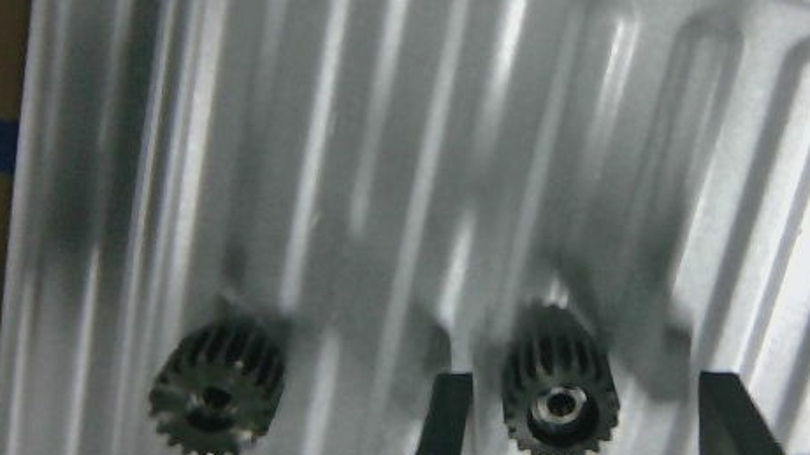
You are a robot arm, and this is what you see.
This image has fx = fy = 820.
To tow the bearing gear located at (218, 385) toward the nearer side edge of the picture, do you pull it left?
yes
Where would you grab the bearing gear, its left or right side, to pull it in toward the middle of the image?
right
